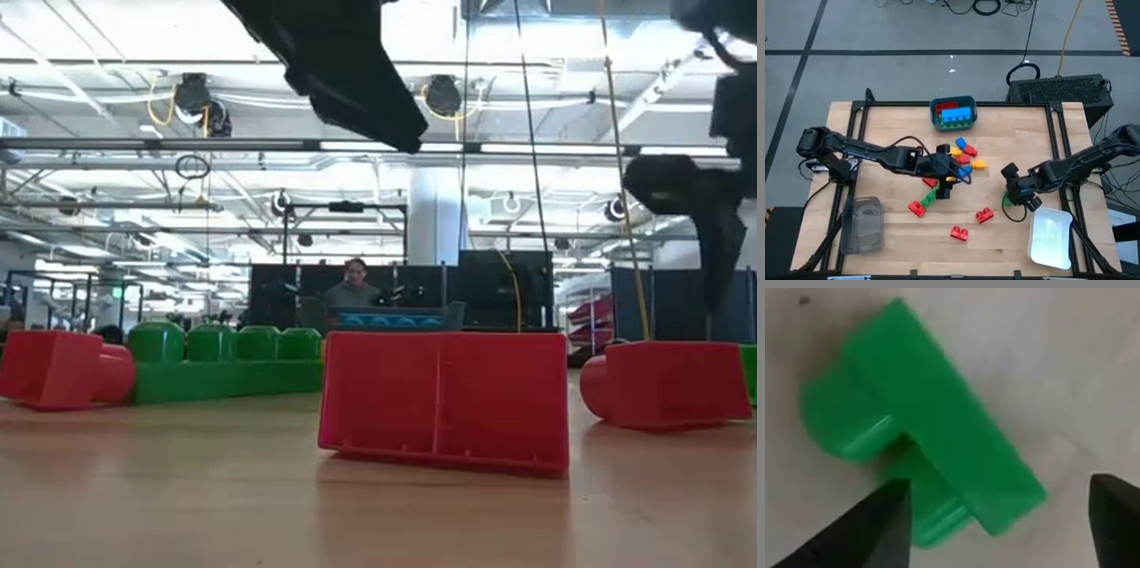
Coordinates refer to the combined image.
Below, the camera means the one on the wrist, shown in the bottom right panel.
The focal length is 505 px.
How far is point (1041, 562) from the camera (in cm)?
16.6
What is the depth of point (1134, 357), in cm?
16.5
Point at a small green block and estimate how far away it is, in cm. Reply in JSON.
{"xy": [911, 428], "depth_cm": 11.7}
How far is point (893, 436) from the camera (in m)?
0.124
